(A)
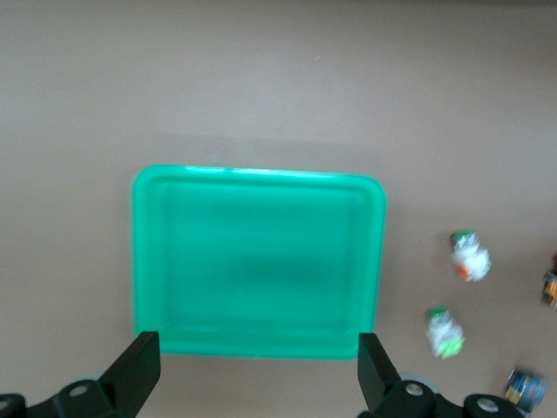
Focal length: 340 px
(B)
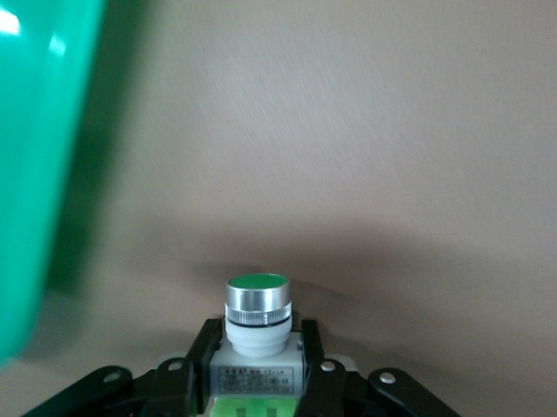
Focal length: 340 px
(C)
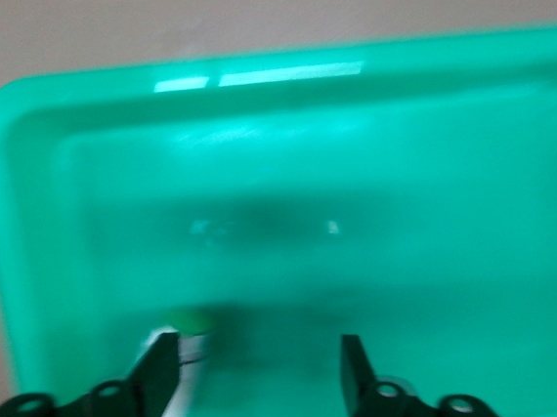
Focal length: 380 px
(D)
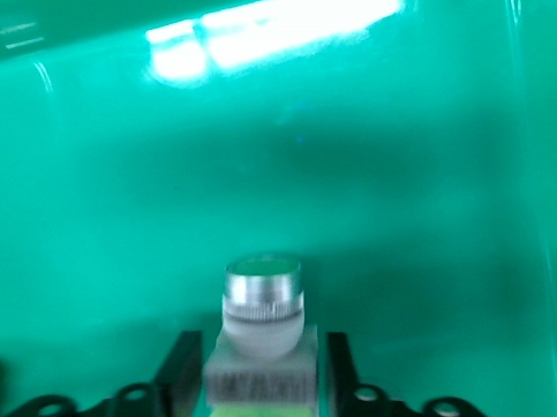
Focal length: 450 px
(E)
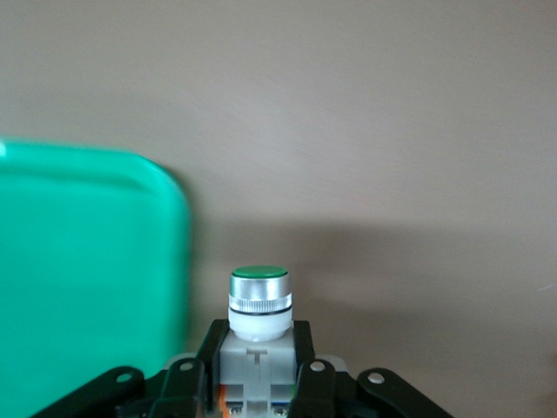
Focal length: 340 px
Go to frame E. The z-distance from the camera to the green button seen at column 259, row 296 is 13.7 centimetres.
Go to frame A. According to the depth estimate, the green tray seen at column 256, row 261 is 48.6 centimetres from the camera.
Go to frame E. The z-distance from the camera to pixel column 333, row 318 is 22.4 centimetres.
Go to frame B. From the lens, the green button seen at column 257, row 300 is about 12.6 centimetres away.
